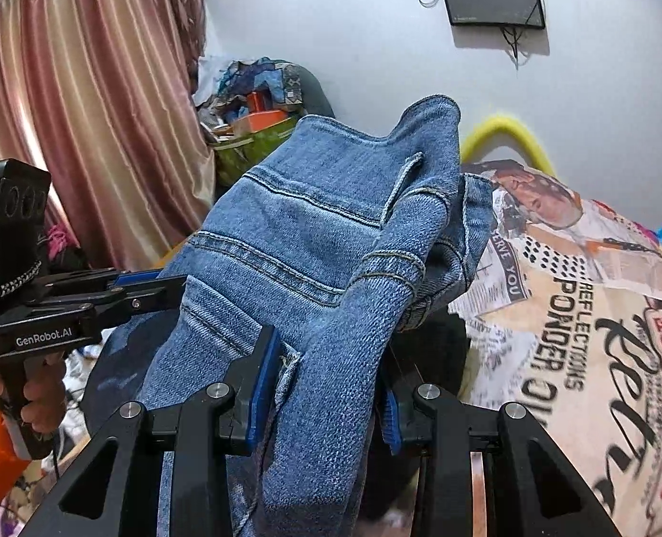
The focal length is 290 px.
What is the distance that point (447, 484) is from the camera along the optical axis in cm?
4.6

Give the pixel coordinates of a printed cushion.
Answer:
[591,329]

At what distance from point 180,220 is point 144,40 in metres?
1.148

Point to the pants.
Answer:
(309,243)

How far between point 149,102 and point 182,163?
16.87 inches

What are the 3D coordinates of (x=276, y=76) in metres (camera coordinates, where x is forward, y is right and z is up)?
(1.251, -0.269, 0.976)

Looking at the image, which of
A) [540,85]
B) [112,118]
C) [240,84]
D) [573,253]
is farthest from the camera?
[240,84]

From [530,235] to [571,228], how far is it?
0.096 metres

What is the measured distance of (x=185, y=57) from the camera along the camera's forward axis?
1321 millimetres

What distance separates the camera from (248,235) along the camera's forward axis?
0.148 metres

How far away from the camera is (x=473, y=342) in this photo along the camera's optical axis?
33.2cm

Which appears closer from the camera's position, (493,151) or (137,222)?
(493,151)

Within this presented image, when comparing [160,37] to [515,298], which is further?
[160,37]

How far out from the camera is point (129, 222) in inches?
49.13

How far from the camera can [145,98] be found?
1174 mm

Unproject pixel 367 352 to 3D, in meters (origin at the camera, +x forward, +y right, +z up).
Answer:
(0.084, 0.011, -0.024)

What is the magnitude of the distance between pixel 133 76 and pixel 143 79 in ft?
0.217

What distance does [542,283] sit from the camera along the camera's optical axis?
1.197 feet

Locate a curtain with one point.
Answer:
(66, 115)

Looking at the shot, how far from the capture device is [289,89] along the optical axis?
4.233ft
